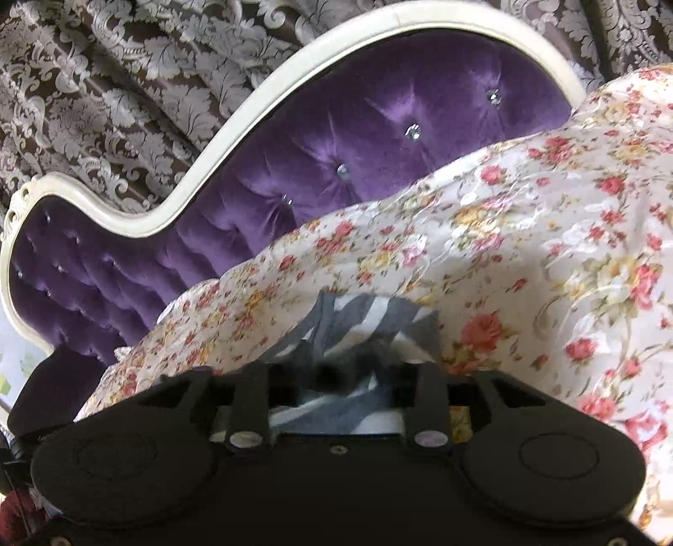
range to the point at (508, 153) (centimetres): 25.6
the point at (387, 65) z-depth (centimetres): 28.0
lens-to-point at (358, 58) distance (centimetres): 28.8
